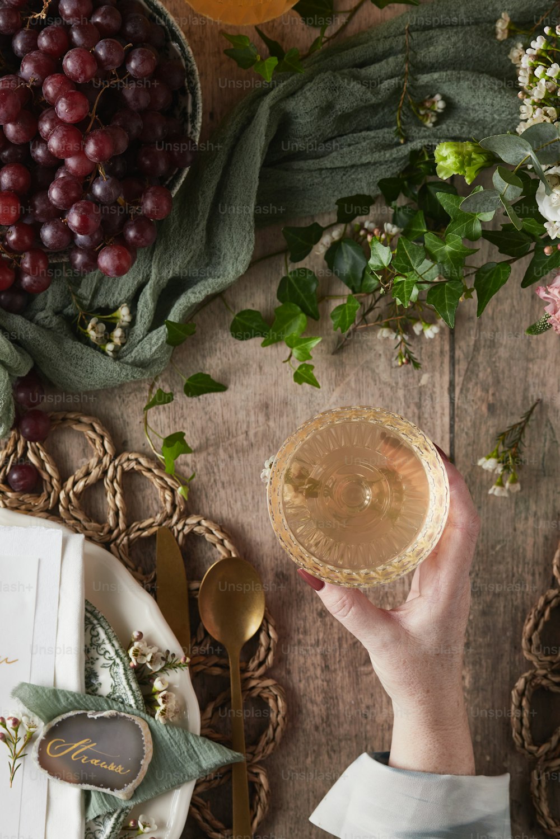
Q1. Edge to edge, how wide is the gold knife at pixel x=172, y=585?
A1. 1.9 cm.

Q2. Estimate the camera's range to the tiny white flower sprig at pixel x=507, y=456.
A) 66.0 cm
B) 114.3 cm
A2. A)

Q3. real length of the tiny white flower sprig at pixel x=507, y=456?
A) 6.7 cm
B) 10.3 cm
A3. A)

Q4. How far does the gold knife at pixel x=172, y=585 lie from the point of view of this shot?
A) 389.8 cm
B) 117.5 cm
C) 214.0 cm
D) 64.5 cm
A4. D)

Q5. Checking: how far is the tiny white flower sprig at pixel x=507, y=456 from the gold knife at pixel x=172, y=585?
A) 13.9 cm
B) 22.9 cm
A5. B)

